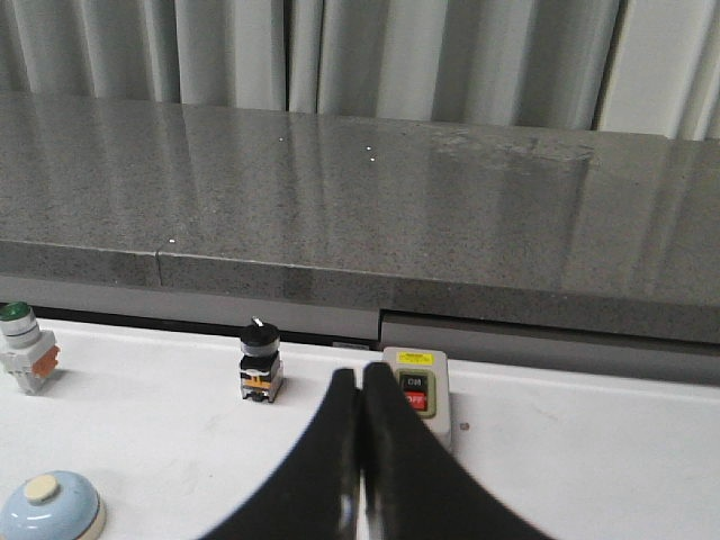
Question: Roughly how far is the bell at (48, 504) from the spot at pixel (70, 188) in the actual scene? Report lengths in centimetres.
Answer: roughly 43.6 cm

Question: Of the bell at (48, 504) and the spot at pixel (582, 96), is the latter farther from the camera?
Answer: yes

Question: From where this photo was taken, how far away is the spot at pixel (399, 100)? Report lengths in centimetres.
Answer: roughly 114.8 cm

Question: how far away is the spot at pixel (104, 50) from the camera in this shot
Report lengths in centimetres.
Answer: roughly 115.8 cm

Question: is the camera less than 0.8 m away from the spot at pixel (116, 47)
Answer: no

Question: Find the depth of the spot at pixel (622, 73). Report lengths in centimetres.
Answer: roughly 103.1 cm

